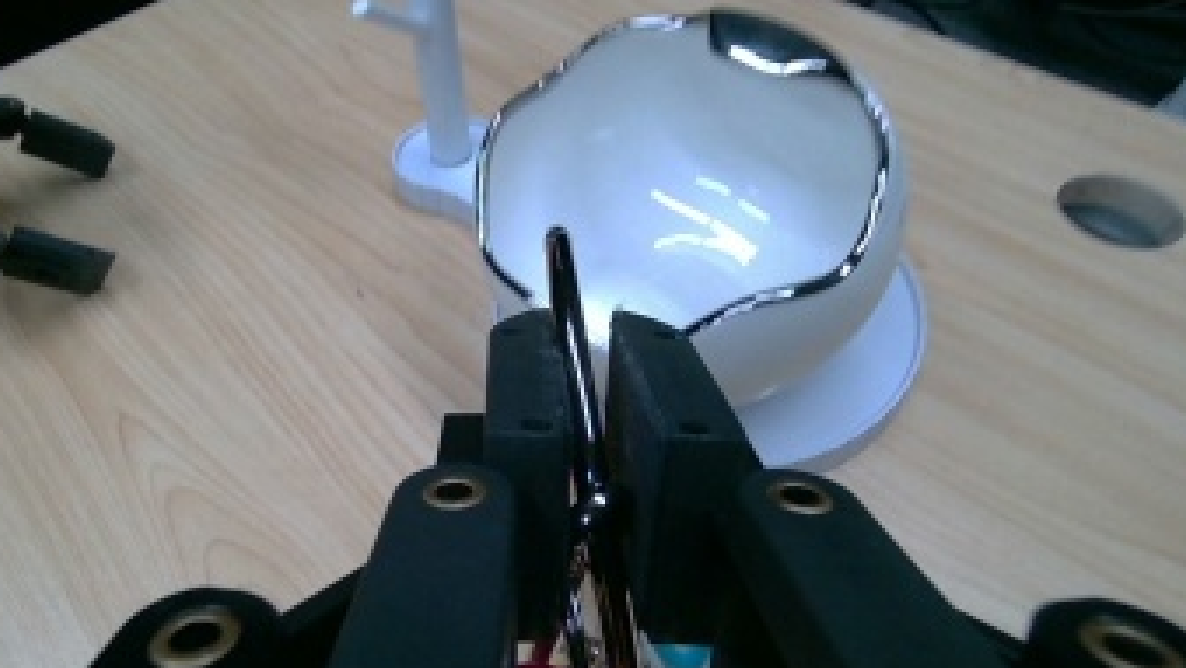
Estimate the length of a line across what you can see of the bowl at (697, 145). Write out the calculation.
Real size ≈ 13.5 cm
Edges: (489, 133), (898, 255)
Apparent size = √((898 - 489)² + (255 - 133)²) = 427 px
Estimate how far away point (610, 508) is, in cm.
9.1
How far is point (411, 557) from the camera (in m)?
0.06
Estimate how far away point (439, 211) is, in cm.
36.5
